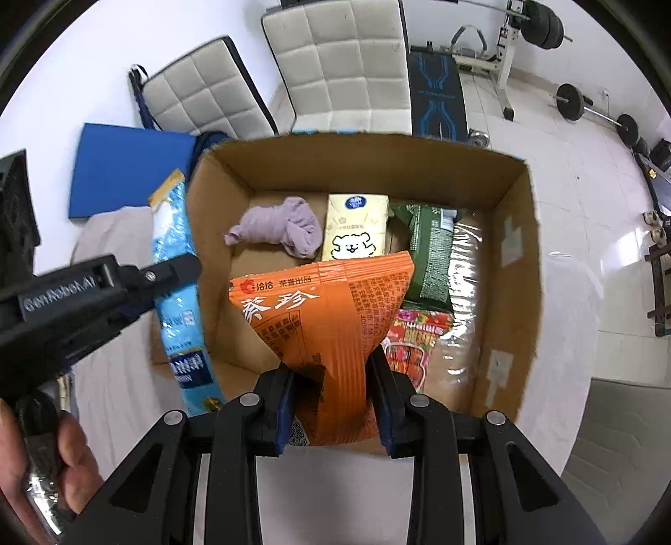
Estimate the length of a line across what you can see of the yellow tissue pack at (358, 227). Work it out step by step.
Actual size ≈ 6.2 cm
Endpoints: (325, 226), (386, 229)
Apparent size = √((386 − 325)² + (229 − 226)²) = 61 px
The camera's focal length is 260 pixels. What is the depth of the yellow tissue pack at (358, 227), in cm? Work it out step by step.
Depth = focal length × actual size ÷ apparent size = 260 × 6.2 ÷ 61 = 26.4 cm
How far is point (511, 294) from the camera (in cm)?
19.2
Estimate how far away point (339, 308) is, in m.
0.081
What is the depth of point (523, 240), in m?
0.179
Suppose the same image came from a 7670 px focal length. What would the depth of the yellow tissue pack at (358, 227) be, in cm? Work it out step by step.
Depth = focal length × actual size ÷ apparent size = 7670 × 6.2 ÷ 61 = 779.6 cm
